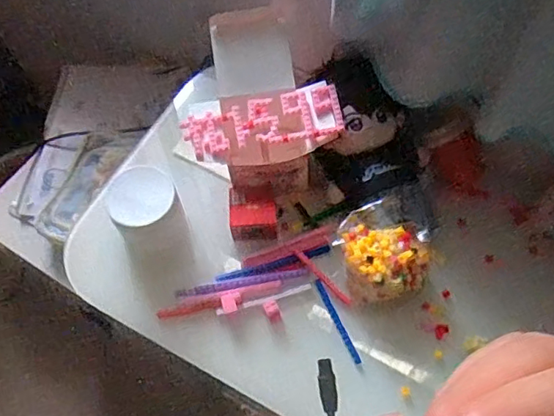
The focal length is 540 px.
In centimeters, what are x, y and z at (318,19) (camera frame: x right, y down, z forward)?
(4.6, -20.8, 59.5)

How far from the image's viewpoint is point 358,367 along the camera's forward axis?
566mm

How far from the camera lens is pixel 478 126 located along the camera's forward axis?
1.890 feet

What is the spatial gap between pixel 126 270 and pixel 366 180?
292 millimetres

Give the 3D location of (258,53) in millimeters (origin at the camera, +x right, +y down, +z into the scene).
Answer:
(-21, -178, 621)

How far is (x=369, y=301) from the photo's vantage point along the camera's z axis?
1.932ft

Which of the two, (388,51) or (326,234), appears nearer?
(388,51)

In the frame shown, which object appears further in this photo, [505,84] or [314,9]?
[314,9]

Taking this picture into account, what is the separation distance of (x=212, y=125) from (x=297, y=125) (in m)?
0.095

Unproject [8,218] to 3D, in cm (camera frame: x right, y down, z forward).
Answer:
(-41.7, 1.6, 83.9)

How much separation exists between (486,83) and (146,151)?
0.411 meters

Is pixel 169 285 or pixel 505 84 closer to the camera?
pixel 505 84

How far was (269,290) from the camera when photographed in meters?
0.601

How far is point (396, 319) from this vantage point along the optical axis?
58.5 centimetres

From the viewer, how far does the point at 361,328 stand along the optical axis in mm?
579

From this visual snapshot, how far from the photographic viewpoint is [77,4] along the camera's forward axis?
88.4cm

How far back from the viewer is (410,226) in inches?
24.20

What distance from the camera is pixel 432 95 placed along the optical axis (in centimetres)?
57.5

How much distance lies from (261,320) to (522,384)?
0.469m

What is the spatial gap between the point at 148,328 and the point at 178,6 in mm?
535

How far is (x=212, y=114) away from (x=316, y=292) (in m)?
0.232
